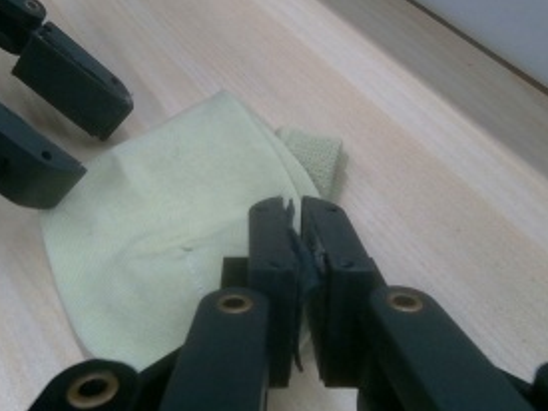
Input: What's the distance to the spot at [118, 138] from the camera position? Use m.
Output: 0.17m
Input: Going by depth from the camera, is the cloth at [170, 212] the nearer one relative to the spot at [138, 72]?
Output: yes
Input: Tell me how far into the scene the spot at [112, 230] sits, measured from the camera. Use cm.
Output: 13cm
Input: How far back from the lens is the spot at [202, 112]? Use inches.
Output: 6in
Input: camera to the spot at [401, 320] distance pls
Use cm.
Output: 6cm
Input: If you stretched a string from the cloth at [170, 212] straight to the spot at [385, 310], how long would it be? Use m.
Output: 0.08m
